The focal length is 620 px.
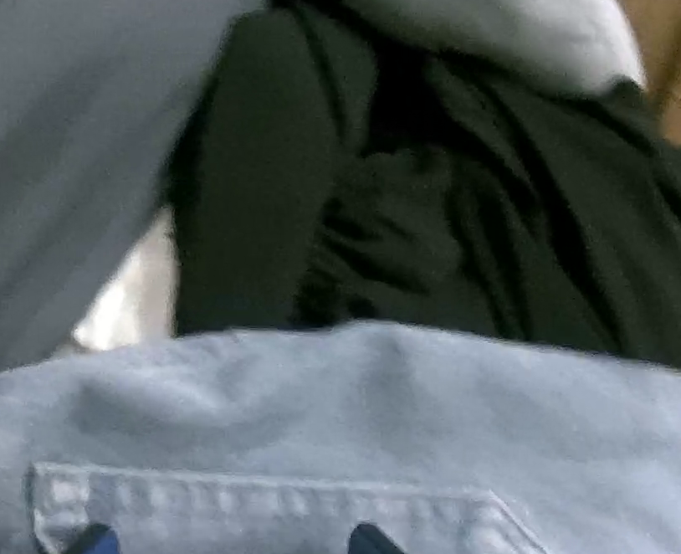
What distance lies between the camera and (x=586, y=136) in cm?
22.2

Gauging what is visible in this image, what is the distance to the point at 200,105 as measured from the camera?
0.21m

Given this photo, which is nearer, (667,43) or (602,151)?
(602,151)

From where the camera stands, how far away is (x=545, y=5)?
20.6cm

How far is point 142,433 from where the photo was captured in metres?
0.15

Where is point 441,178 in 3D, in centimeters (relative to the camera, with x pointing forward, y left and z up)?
(21.7, -3.5, 3.4)

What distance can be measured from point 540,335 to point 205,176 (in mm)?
121

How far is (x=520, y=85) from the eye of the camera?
8.89 inches

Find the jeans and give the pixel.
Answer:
(321, 438)

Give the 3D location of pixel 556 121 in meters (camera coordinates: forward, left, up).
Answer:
(0.221, -0.081, 0.059)

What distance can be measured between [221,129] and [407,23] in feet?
0.26

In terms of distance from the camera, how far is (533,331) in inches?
7.99

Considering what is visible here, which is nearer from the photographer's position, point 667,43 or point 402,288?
point 402,288

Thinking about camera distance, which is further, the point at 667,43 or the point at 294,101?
the point at 667,43

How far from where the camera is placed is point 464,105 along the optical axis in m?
0.22

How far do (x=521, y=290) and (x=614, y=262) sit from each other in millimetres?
38

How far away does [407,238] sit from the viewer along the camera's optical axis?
0.684 ft
